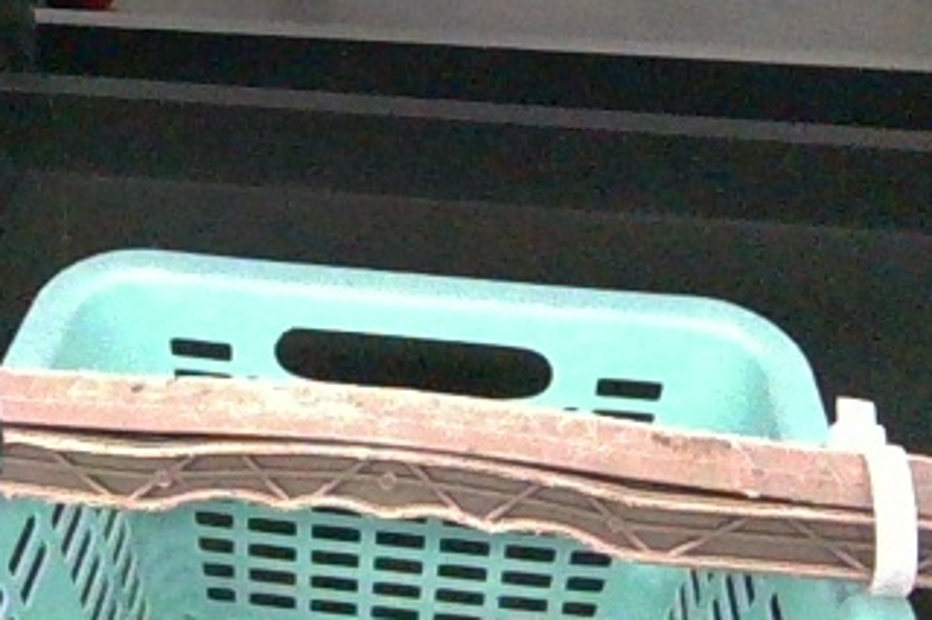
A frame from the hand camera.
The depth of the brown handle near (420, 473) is twenty-three centimetres.
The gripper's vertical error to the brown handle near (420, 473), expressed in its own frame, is ten centimetres down.
